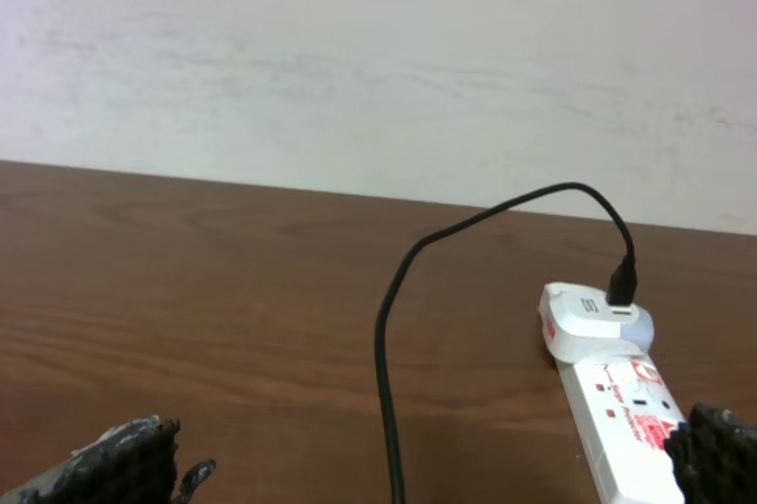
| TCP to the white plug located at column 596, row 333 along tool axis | 22 centimetres |
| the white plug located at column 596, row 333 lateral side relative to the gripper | right |
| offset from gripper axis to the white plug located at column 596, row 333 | 12 centimetres right and 10 centimetres down |
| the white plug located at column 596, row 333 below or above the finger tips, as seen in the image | above |
